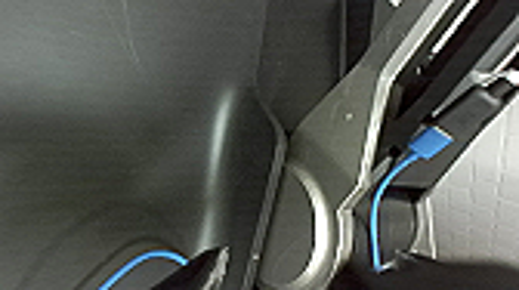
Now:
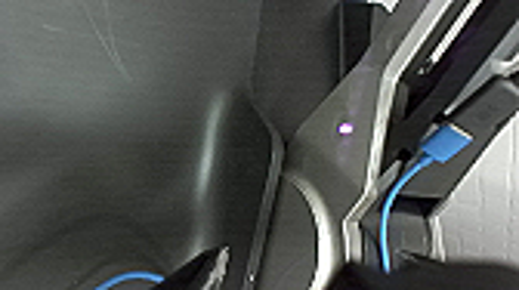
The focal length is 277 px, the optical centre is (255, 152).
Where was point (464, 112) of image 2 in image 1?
[448, 116]
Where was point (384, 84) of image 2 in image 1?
[381, 85]
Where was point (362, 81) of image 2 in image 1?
[360, 81]
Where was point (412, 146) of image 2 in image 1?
[402, 143]
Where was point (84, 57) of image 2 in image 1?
[107, 59]
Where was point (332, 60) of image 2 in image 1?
[332, 50]
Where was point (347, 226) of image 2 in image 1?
[341, 215]
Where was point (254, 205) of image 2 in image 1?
[260, 192]
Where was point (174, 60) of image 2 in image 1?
[186, 59]
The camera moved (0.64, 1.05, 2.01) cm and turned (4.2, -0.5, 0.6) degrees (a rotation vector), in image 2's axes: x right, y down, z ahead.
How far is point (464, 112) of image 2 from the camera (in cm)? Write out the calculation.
Same point in image 1: (448, 116)
Lens distortion: small
Corrected for the turn = (448, 116) rotated by (-4.2, 0.5, -0.6) degrees = (450, 134)
Shift in y = 134 - 112 = 22 px
Pixels from centre = 134 - 152 = -18 px
Depth = (focal length * move down - pixels from centre * move ahead) / shift = (277 * 1.05 - (-18) * 2.01) / 22 = (290.85 - (-36.18)) / 22 = 327.03 / 22 = 14.9 cm
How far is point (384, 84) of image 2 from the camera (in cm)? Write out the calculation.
Same point in image 1: (381, 85)
Lens distortion: small
Corrected for the turn = (381, 85) rotated by (-4.2, 0.5, -0.6) degrees = (381, 105)
Shift in y = 105 - 84 = 21 px
Pixels from centre = 105 - 152 = -47 px
Depth = (focal length * move down - pixels from centre * move ahead) / shift = (277 * 1.05 - (-47) * 2.01) / 21 = (290.85 - (-94.47)) / 21 = 385.32 / 21 = 18.3 cm
